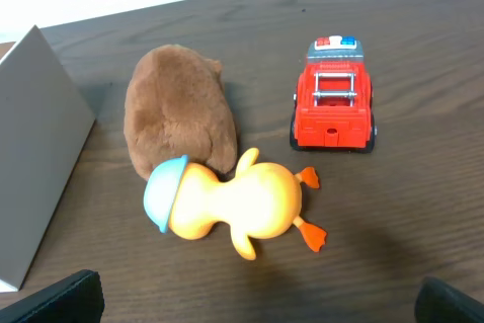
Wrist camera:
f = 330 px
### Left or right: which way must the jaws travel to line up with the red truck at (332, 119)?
Right, judging by the image.

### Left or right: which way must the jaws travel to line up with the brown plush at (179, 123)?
Left, judging by the image.

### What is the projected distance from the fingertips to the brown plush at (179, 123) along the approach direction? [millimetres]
About 155 millimetres.

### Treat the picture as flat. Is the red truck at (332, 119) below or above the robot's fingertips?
The red truck at (332, 119) appears above the robot's fingertips in the picture.

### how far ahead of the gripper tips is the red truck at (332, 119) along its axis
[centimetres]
That'd be 16.1 centimetres.

